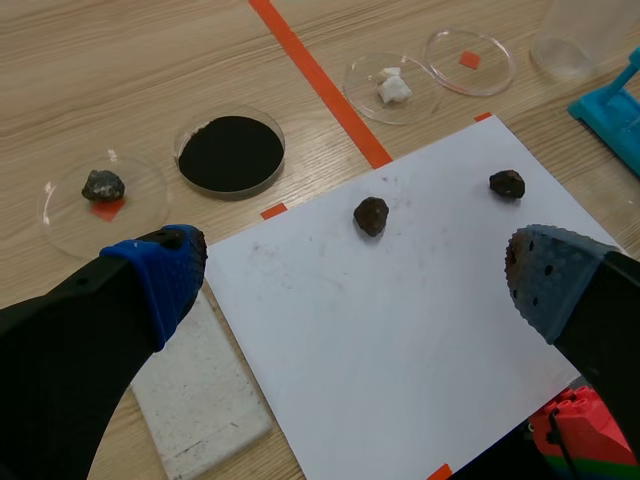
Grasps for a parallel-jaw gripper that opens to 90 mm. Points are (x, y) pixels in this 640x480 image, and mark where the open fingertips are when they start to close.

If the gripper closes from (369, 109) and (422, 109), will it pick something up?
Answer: No

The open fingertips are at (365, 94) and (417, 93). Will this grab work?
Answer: Yes

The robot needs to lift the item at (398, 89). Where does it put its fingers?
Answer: [[364, 91], [415, 87]]

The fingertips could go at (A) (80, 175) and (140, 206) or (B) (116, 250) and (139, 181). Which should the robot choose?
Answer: A

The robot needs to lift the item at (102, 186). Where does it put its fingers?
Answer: [[75, 211], [136, 177]]

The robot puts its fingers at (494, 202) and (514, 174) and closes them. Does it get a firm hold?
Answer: Yes

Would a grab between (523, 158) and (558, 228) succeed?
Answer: No

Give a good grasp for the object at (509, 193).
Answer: [[481, 209], [524, 167]]

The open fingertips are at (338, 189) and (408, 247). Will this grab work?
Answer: Yes

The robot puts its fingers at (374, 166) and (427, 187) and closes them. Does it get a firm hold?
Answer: No

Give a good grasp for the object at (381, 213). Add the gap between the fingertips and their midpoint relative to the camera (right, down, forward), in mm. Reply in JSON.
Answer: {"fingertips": [[340, 208], [398, 229]], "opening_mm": 47, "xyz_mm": [35, -22, 304]}

